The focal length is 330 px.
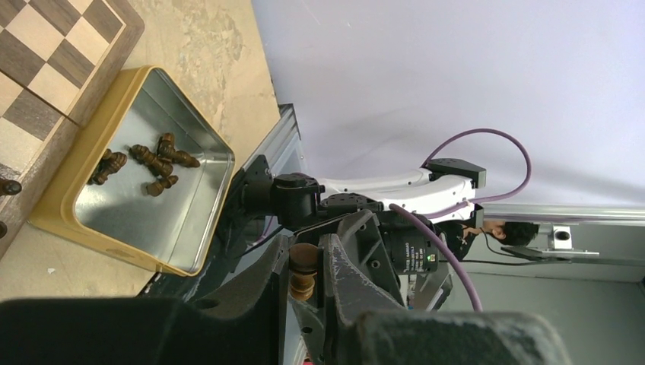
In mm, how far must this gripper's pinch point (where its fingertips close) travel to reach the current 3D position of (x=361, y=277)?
60

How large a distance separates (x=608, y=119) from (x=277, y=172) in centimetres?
67.4

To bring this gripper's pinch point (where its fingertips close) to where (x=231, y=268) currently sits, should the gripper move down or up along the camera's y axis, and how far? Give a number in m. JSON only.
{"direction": "down", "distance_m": 0.115}

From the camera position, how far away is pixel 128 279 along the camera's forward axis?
1.212ft

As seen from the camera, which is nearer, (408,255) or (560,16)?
(408,255)

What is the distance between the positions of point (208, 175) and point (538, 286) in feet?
11.326

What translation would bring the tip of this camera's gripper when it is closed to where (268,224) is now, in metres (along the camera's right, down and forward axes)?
(-0.111, 0.053, 0.506)

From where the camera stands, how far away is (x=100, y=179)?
1.047 ft

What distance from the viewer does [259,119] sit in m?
0.658

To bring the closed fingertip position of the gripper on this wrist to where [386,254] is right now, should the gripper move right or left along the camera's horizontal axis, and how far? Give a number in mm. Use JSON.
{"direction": "right", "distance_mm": 51}

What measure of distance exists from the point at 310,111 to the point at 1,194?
628 mm

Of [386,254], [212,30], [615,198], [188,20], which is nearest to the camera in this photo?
[386,254]

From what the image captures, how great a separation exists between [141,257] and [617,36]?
31.21 inches

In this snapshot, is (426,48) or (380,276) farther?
(426,48)

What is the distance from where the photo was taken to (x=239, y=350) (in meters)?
0.050

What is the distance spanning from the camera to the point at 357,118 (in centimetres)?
77.2

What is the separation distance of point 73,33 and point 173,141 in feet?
0.496

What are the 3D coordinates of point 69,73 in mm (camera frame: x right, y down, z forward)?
(-223, -97, 280)

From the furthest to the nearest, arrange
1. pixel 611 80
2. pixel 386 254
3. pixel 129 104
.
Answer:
pixel 611 80, pixel 129 104, pixel 386 254

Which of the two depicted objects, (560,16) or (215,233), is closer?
(215,233)

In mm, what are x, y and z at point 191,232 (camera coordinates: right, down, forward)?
(-182, 62, 436)

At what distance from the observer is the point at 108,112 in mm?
302

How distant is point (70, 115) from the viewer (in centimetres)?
28.1

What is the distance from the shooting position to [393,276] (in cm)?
24.2

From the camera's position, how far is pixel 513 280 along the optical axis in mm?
3109

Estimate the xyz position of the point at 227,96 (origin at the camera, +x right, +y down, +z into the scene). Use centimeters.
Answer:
(-16.9, -14.9, 54.8)

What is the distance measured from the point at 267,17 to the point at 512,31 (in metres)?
0.477
